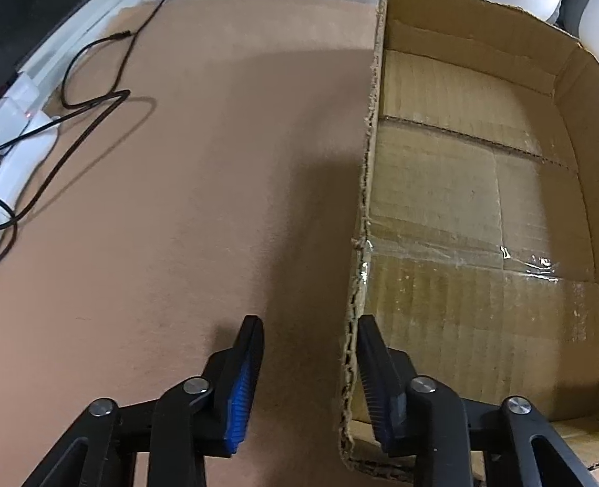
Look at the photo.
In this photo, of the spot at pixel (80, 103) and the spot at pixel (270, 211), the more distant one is the spot at pixel (80, 103).
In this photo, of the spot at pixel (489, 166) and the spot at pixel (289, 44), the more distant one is the spot at pixel (289, 44).
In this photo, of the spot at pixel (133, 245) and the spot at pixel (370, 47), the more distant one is the spot at pixel (370, 47).
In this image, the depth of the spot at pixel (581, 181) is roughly 15 cm.
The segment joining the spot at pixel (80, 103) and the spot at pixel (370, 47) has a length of 23 cm.
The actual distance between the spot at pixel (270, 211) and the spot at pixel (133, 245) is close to 8 cm.
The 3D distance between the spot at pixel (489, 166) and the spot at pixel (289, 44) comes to 17 cm.
